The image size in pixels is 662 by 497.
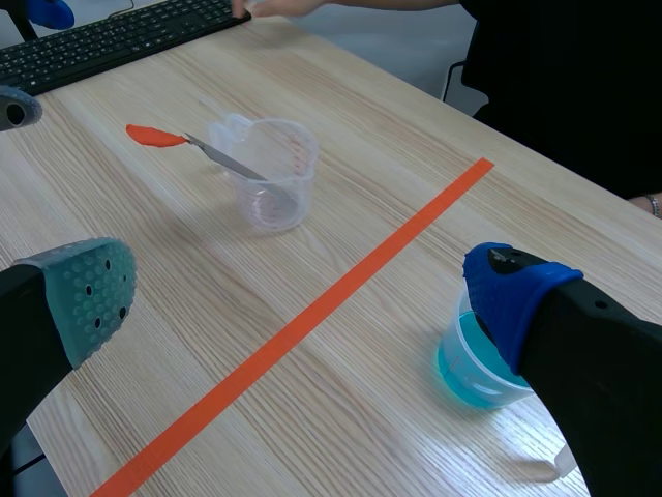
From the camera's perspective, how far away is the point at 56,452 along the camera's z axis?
0.990ft

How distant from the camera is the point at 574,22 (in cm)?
58.3

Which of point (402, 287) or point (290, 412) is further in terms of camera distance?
point (402, 287)

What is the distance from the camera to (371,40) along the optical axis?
0.896m

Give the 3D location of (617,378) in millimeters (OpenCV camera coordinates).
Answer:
(47, 22, 67)

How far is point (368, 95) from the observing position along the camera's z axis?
594mm

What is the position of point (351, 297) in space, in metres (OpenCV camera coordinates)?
(0.014, 0.049, 0.393)

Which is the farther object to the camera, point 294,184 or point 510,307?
point 294,184

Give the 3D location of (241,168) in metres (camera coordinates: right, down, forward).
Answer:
(-0.087, -0.071, 0.369)

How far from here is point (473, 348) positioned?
0.326 meters

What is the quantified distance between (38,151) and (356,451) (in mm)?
506

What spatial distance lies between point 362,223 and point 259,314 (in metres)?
0.153

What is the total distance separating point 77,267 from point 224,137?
34.1 centimetres

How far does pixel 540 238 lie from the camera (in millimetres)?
448

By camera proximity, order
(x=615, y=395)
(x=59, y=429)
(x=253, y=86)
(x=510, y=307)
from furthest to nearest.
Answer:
1. (x=253, y=86)
2. (x=59, y=429)
3. (x=510, y=307)
4. (x=615, y=395)

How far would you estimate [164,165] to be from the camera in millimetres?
489

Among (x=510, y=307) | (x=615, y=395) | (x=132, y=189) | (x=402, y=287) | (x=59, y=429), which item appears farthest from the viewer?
(x=132, y=189)

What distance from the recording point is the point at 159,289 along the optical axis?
1.274 ft

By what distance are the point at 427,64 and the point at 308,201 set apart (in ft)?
2.311

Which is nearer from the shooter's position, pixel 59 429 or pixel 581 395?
pixel 581 395

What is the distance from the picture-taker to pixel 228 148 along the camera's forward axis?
408 mm

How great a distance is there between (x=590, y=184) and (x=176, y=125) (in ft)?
1.767

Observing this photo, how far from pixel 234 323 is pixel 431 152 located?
328 millimetres
